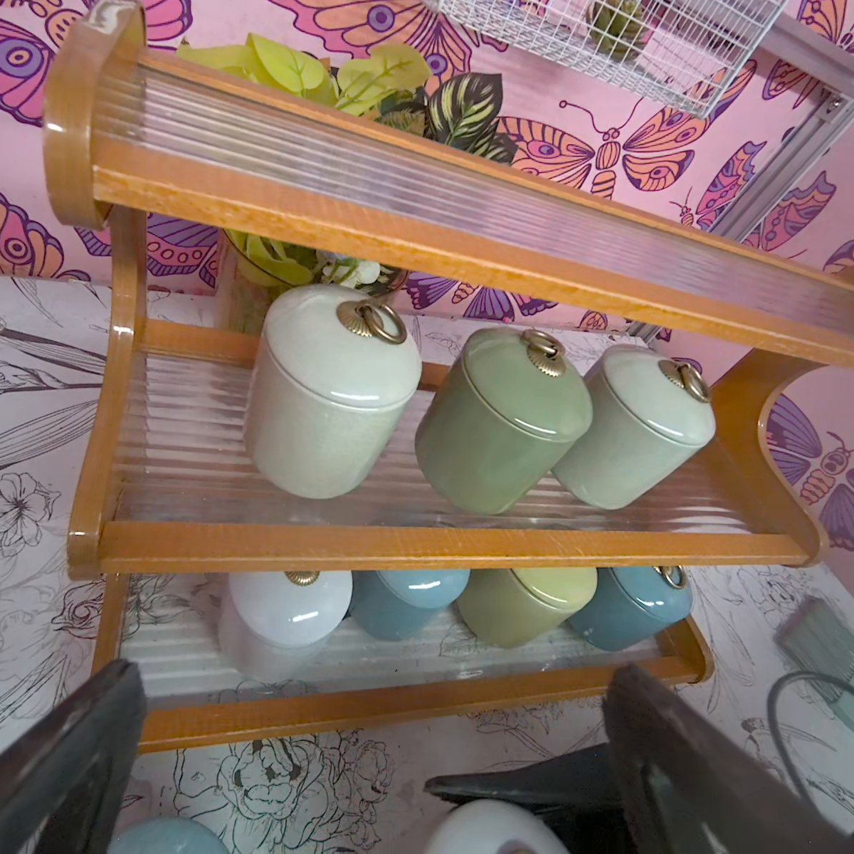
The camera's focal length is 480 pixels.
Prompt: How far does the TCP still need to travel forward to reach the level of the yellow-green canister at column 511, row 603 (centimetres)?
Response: 18.9 cm in the pointing direction.

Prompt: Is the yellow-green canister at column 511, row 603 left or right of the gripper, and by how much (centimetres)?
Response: About 9.6 cm right, I think.

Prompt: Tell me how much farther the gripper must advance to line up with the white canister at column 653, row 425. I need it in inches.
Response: 6.7 in in the pointing direction.

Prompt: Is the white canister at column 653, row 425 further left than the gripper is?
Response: no

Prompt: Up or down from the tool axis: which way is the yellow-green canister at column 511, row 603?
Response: It's down in the gripper's frame.

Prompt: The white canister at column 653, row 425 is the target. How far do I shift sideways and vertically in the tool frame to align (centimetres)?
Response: Move 15.2 cm right and 3.3 cm down.

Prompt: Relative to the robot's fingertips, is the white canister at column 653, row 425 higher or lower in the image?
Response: In the image, the white canister at column 653, row 425 appears higher than the robot's fingertips.

